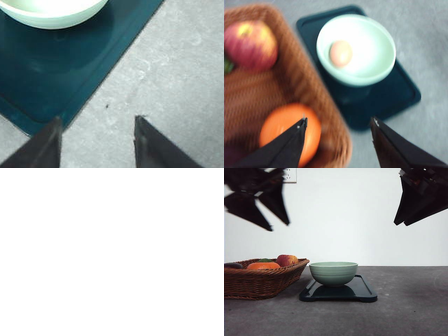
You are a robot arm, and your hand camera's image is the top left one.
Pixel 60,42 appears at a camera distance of 30.7 centimetres.
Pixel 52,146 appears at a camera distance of 10.3 centimetres.
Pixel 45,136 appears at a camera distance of 10.7 centimetres.
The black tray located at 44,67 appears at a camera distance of 29.5 centimetres.
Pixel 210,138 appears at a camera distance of 28.6 centimetres.
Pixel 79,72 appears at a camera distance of 29.6 centimetres.
